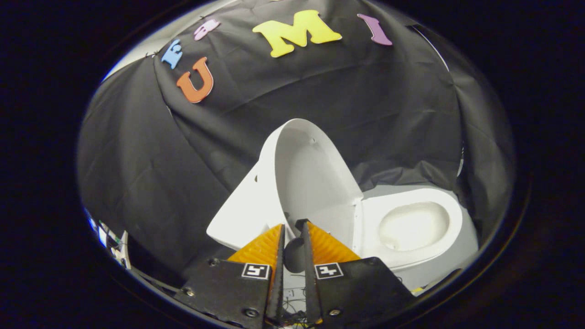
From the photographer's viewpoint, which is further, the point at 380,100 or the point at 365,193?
the point at 365,193

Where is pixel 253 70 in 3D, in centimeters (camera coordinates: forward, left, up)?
(58.2, 22.3, 57.5)

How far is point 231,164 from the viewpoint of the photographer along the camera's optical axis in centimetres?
93.6

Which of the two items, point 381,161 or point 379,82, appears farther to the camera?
point 381,161

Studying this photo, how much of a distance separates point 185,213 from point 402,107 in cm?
161.1

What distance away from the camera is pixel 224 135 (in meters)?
0.817

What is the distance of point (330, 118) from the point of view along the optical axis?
78.6 centimetres

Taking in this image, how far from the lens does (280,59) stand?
54.7cm

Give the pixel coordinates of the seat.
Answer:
(452,214)

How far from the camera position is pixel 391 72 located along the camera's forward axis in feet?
1.732

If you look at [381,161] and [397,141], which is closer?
[397,141]

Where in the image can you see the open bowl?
(411,226)

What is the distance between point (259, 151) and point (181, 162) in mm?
548

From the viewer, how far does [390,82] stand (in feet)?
1.901

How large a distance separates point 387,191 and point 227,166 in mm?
1195

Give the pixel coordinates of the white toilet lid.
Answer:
[311, 173]

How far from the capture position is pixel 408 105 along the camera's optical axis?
64.3cm

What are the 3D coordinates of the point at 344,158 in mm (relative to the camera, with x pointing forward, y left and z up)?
(991, -336, 63)

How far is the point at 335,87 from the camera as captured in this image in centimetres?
65.8

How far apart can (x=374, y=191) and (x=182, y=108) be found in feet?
5.158
